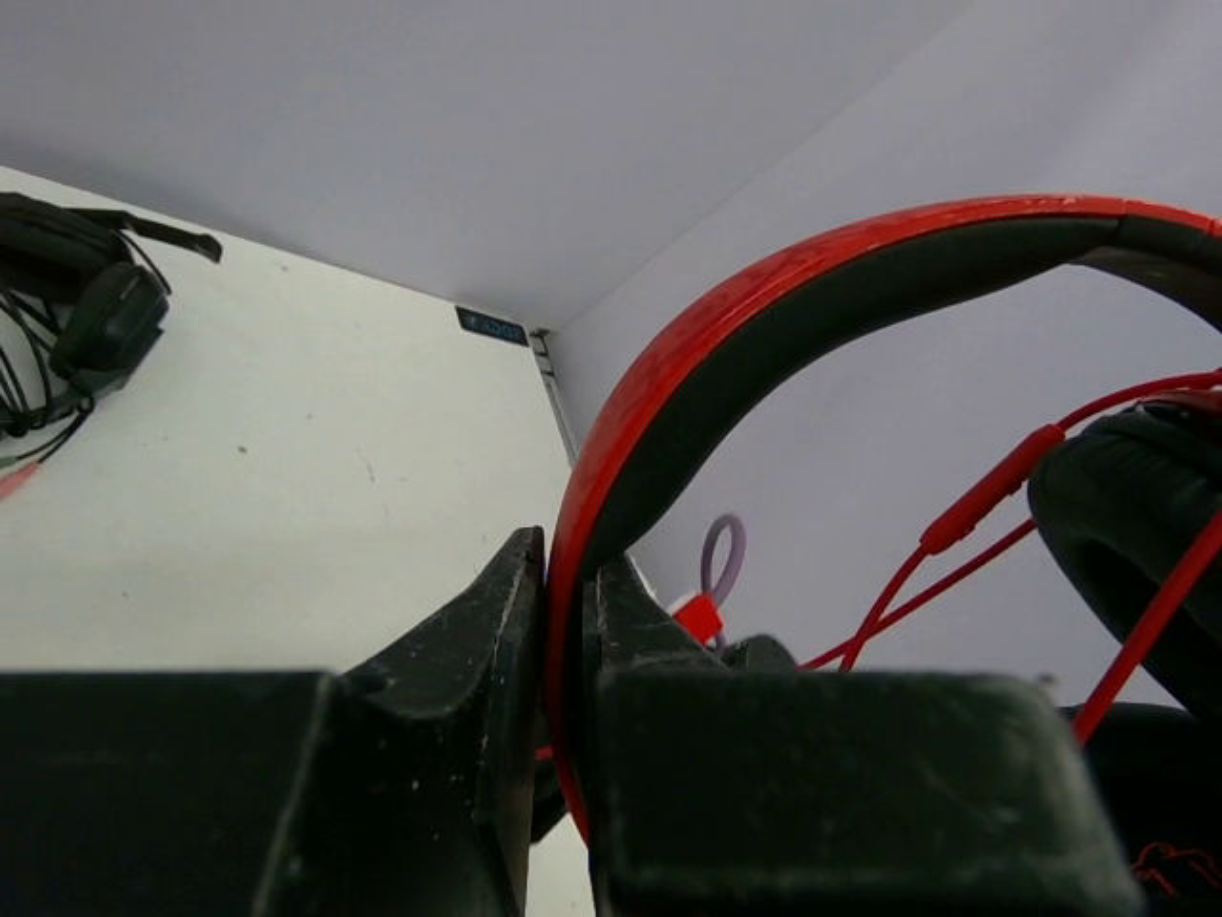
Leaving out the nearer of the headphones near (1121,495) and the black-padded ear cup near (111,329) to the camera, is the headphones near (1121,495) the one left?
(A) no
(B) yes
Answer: A
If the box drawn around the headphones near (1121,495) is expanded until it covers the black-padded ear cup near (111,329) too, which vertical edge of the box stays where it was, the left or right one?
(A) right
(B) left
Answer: A
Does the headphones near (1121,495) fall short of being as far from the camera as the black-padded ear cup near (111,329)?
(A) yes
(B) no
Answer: A
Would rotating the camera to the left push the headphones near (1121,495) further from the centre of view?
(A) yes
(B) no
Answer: A
